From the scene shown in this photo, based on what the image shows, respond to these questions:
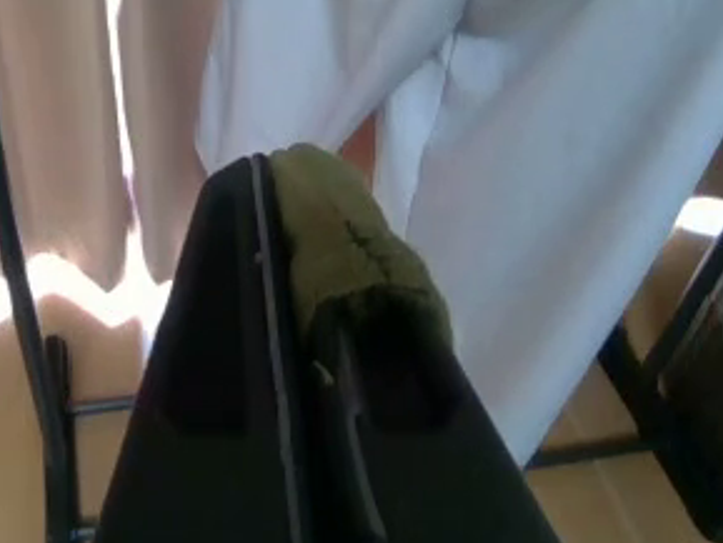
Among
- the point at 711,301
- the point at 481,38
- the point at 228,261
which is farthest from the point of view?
the point at 711,301

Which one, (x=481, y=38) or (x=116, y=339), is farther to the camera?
(x=116, y=339)

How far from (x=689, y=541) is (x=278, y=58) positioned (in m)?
0.736

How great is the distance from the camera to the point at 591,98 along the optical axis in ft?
1.829

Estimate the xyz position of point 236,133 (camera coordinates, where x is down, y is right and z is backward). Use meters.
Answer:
(-0.139, -0.127, -0.806)

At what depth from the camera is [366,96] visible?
68.2 cm

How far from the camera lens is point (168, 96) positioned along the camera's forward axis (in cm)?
91.6

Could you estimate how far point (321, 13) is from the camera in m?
0.691

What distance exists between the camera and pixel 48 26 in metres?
0.845

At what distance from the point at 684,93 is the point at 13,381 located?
33.80 inches

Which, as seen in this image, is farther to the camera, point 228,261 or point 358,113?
point 358,113

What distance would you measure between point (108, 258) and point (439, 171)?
22.46 inches

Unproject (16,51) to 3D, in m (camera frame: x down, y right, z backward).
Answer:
(-0.255, -0.398, -0.878)

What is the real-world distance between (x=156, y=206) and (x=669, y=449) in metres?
0.696

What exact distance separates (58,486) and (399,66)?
60.9cm

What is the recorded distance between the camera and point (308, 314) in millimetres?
92

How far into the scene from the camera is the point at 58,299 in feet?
3.700

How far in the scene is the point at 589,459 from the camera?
3.580ft

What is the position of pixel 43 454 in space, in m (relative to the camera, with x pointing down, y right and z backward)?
(0.224, -0.389, -0.963)

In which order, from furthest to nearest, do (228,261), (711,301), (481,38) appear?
(711,301) > (481,38) > (228,261)

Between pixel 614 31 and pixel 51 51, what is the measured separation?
0.617 meters

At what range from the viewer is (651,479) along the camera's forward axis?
42.84 inches
